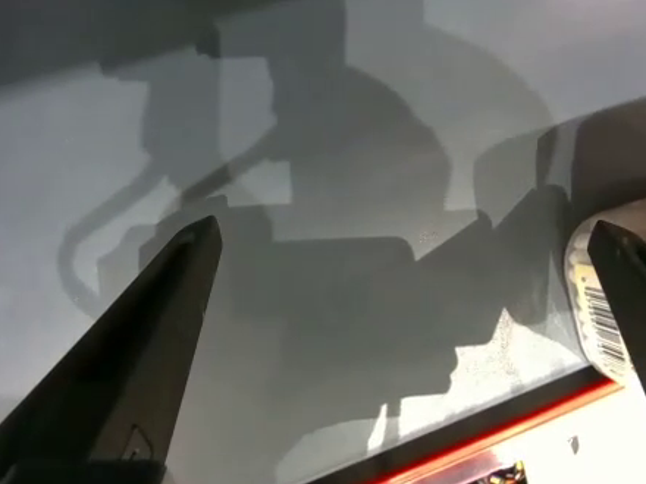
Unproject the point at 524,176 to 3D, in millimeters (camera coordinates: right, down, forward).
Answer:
(63, -20, 144)

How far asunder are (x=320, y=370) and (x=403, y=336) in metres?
0.027

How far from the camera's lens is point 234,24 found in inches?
5.48

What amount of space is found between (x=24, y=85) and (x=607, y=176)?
0.172 metres

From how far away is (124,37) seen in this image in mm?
138

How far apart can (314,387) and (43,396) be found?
0.078 metres

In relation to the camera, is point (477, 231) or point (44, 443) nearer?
point (44, 443)

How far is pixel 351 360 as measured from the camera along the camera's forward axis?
142 mm

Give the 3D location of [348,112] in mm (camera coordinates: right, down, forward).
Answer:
(8, -38, 141)

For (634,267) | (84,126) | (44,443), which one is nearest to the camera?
(44,443)

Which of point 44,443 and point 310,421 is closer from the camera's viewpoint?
point 44,443

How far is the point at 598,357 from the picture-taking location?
138 mm

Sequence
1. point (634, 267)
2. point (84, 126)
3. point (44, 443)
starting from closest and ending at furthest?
1. point (44, 443)
2. point (634, 267)
3. point (84, 126)

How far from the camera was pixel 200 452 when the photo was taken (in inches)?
5.53

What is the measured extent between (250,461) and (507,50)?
5.75 inches

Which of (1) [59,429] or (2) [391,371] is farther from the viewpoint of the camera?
(2) [391,371]

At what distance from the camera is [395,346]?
0.469ft

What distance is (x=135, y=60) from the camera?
0.138 metres

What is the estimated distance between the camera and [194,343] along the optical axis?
0.115m

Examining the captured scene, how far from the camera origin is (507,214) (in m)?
0.144

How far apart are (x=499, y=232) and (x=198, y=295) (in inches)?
3.53

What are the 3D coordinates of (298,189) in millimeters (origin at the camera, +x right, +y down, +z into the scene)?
(-7, -15, 141)

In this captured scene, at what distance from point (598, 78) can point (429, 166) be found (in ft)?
0.203
